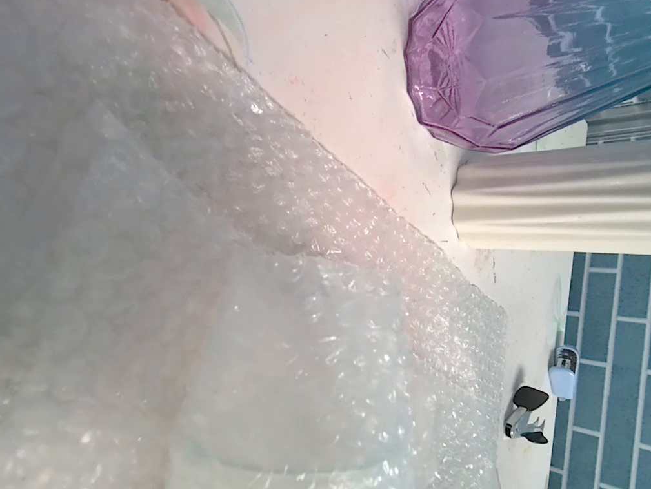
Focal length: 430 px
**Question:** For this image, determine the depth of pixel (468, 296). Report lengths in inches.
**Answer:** Approximately 11.7 in

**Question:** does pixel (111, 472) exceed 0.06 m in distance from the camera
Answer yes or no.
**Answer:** Yes

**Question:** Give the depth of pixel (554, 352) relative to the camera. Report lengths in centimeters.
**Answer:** Approximately 51.4 cm

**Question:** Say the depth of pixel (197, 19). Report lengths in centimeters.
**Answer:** Approximately 14.6 cm

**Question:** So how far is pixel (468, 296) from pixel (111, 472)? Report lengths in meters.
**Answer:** Approximately 0.238 m

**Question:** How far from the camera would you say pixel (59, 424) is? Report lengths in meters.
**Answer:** Approximately 0.116 m

